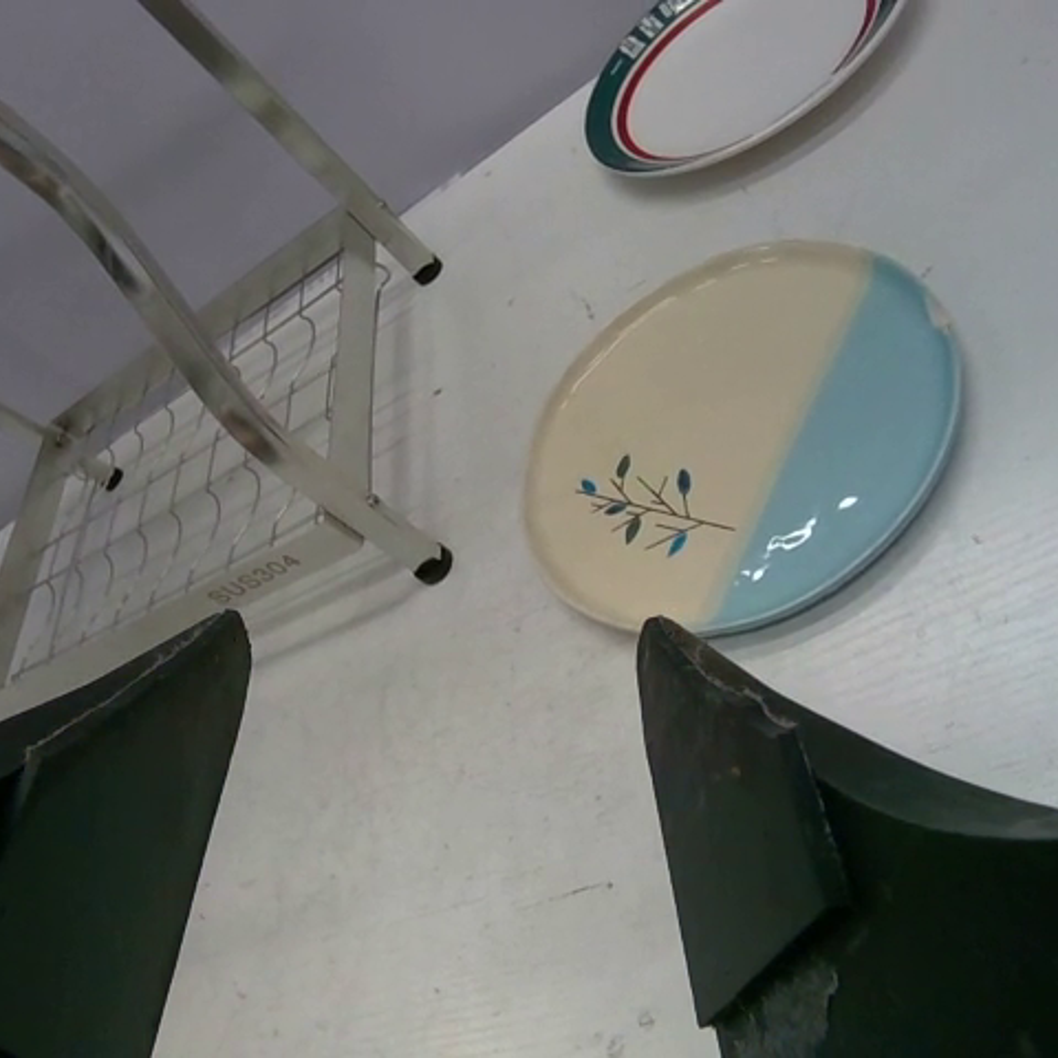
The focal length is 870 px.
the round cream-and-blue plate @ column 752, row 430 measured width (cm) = 20.3
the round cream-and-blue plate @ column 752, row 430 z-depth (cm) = 38.2
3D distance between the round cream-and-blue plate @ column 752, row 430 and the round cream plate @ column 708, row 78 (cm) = 27.4
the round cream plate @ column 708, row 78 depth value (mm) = 524
